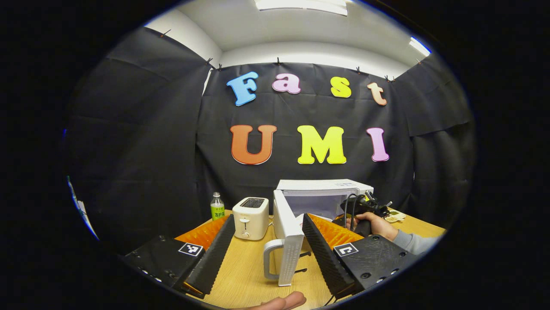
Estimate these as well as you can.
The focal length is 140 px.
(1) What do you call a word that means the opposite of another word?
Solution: An antonym
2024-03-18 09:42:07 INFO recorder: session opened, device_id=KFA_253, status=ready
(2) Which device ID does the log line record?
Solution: The log line records the device ID KFA_253.
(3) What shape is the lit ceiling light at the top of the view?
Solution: The ceiling light is a long rectangle.
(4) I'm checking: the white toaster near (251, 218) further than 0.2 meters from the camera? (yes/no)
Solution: yes
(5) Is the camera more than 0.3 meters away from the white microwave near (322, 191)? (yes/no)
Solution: yes
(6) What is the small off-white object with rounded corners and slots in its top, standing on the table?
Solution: A toaster
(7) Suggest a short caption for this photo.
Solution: A gripper's view of a wooden table with kitchen appliances in front of black curtains and colourful letters.
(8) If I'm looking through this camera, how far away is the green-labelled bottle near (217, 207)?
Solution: ~0.494 meters
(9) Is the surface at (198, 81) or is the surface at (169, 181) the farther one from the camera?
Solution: the surface at (198, 81)
